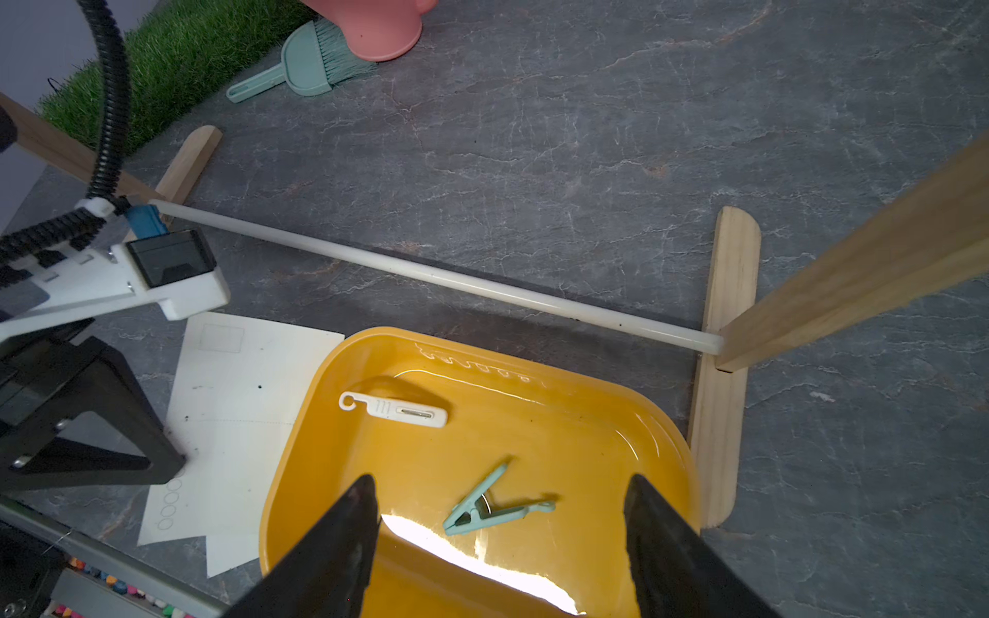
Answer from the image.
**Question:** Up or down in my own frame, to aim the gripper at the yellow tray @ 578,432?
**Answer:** down

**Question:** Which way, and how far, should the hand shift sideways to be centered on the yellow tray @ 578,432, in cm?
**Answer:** 5.9 to the right

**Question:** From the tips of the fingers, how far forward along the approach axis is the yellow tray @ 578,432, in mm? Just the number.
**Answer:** 127

